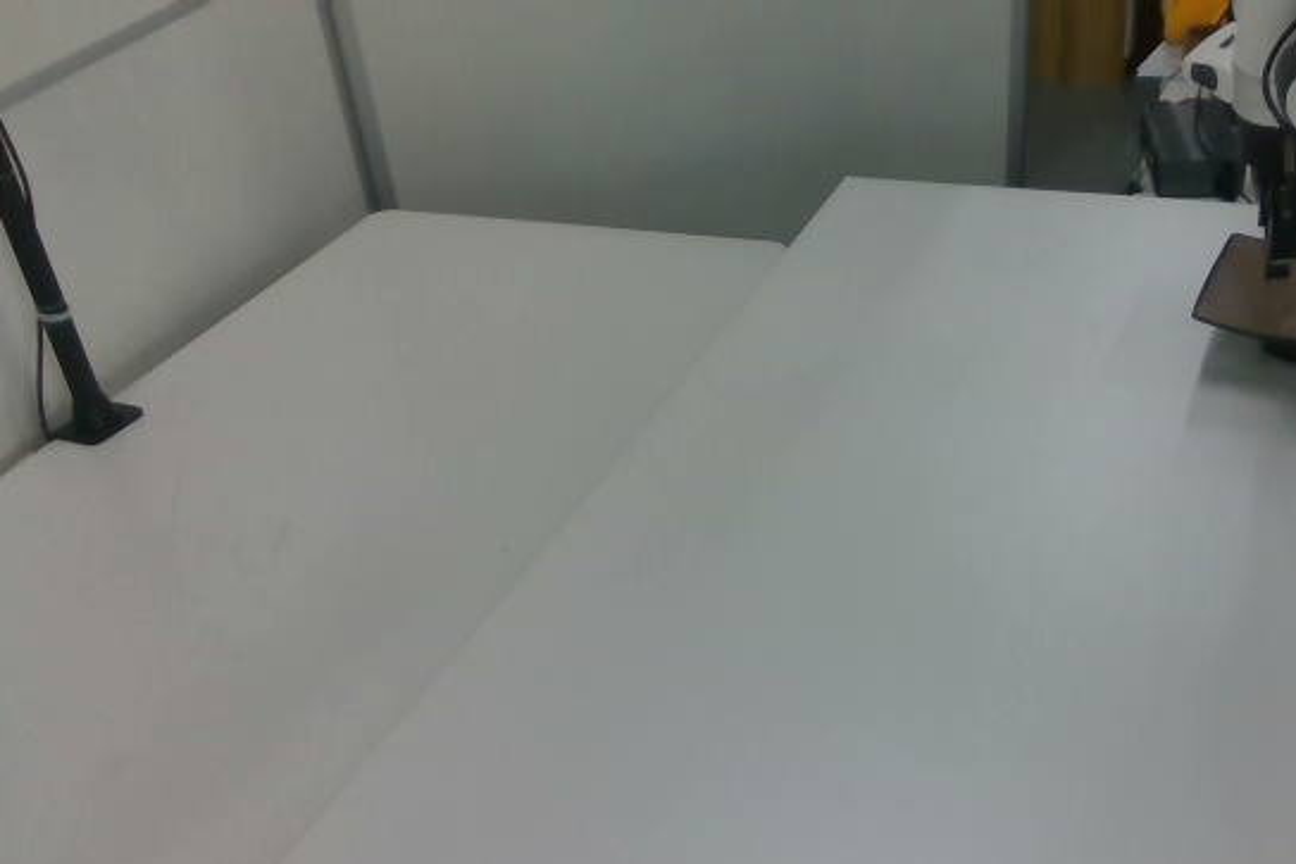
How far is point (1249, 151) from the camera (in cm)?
127.5
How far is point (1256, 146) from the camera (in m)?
1.26
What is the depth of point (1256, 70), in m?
1.20
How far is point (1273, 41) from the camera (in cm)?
116.6
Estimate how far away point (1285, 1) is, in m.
1.13
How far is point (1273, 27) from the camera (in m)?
1.15
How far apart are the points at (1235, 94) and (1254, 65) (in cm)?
4.5
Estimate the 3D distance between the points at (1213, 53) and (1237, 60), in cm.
5.0
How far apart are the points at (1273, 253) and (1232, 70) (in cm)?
17.5
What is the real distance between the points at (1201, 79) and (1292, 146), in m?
0.10
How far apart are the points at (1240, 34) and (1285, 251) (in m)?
0.21
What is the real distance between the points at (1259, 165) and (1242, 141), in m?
0.03
